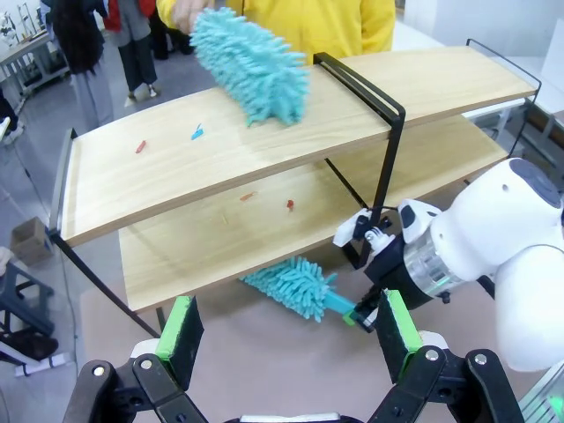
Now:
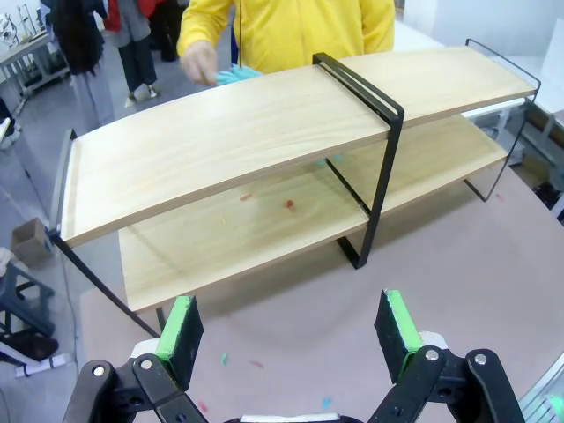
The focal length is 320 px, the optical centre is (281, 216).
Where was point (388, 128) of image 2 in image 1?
[389, 128]
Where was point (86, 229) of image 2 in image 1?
[87, 228]
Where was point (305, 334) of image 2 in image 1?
[305, 334]
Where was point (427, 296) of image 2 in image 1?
hidden
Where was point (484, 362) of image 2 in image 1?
on the gripper
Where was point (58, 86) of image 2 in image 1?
[58, 86]
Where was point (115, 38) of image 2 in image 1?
[116, 37]
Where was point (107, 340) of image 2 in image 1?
[107, 340]
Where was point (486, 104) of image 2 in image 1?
[487, 104]
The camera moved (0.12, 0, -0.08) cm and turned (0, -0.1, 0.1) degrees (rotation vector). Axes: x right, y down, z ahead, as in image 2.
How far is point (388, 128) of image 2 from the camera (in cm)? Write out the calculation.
Match in image 1: (389, 128)
Lens distortion: too large to triangulate
Estimated depth ≈ 36.4 cm
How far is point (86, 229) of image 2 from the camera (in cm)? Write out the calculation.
Match in image 1: (87, 228)
Lens distortion: too large to triangulate
Estimated depth ≈ 29.0 cm
